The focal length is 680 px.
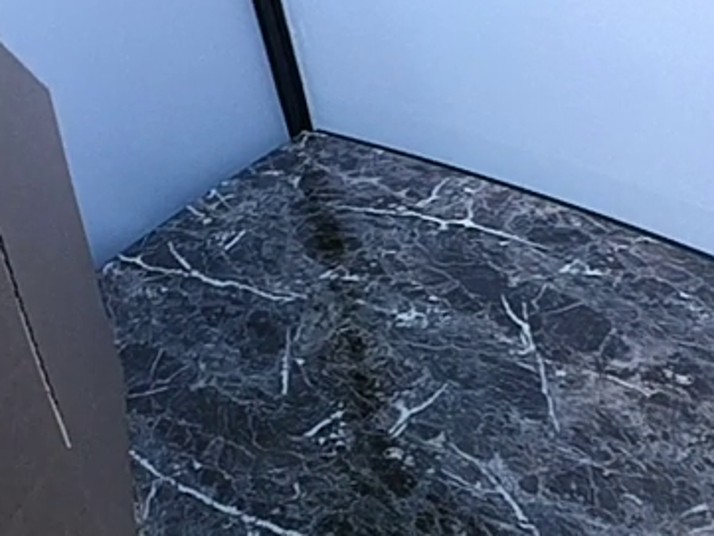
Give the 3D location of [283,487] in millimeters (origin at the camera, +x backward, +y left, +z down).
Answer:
(-517, 57, 174)

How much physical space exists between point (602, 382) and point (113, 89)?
67.5 cm

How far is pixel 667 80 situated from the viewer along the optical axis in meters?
0.61

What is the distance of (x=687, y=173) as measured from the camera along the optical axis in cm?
64.9

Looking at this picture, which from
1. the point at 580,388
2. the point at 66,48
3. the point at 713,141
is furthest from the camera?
the point at 66,48

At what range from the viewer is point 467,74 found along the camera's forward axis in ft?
2.60

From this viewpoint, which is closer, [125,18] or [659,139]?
[659,139]

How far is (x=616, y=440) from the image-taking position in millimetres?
498

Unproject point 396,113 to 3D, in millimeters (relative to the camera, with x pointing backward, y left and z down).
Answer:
(-914, -55, -211)

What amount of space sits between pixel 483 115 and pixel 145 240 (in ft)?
1.50

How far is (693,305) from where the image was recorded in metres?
0.60

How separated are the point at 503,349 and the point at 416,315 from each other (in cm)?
9.6

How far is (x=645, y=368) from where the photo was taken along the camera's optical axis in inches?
21.64

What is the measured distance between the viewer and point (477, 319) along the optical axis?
0.63 m

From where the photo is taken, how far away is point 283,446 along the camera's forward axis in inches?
21.60

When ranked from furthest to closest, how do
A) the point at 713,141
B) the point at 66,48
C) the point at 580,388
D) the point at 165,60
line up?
the point at 165,60, the point at 66,48, the point at 713,141, the point at 580,388

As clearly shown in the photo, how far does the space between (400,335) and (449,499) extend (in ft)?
0.61

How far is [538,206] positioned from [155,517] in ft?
1.73

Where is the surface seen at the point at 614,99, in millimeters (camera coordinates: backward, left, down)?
(-670, -271, -181)

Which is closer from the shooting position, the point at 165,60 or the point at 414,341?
the point at 414,341

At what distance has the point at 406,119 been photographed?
0.91 metres

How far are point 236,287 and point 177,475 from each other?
24.8 centimetres

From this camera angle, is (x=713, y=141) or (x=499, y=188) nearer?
(x=713, y=141)
